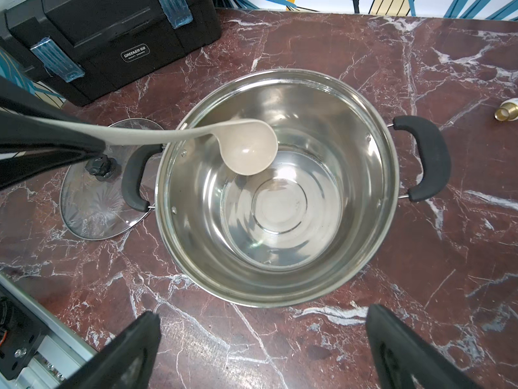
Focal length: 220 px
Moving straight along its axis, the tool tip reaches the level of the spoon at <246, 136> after 24.5 cm.
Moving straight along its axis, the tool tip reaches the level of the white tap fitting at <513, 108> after 25.5 cm.
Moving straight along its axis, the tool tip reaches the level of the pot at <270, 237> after 20.2 cm.
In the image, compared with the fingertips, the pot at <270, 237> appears higher.
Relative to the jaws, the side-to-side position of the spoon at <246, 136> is 2.4 cm to the left.
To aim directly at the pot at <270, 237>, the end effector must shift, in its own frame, down.
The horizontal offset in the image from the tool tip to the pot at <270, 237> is 1.1 cm to the right.
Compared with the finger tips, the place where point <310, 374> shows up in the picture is lower.
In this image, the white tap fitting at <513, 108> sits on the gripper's right.
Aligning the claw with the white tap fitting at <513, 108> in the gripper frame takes 34.5 cm to the right and 4.8 cm up.
